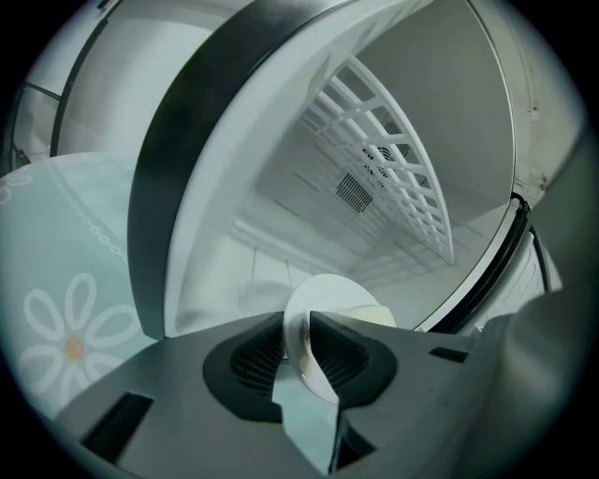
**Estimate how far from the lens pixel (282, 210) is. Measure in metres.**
0.253 metres

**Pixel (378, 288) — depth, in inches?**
12.2 inches

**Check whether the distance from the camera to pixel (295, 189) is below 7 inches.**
No

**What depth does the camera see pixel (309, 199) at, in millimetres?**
253 millimetres

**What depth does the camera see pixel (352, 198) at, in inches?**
10.6 inches

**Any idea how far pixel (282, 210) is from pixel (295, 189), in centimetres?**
4.5 centimetres

